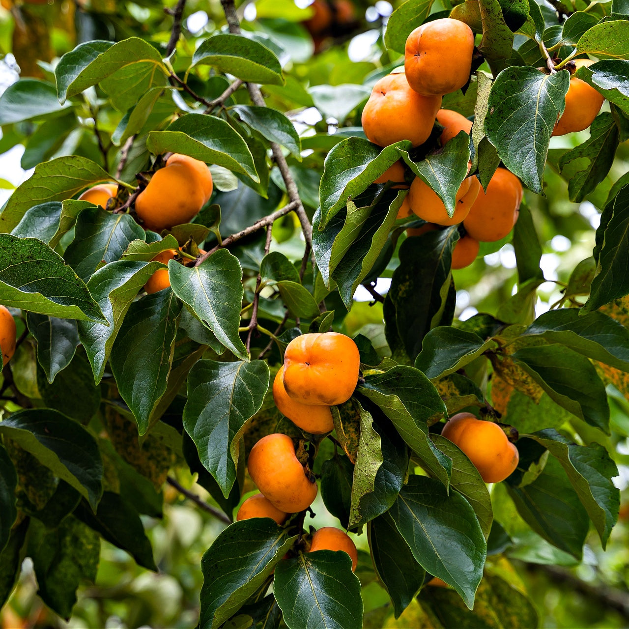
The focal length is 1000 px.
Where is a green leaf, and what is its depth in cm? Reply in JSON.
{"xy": [146, 354], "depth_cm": 87.4}
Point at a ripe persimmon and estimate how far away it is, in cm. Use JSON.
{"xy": [398, 112], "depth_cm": 84.6}
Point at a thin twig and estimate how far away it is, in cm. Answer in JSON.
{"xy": [249, 230], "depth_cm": 96.0}
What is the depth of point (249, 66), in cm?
103.6
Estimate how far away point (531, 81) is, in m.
0.822
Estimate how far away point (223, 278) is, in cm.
86.4
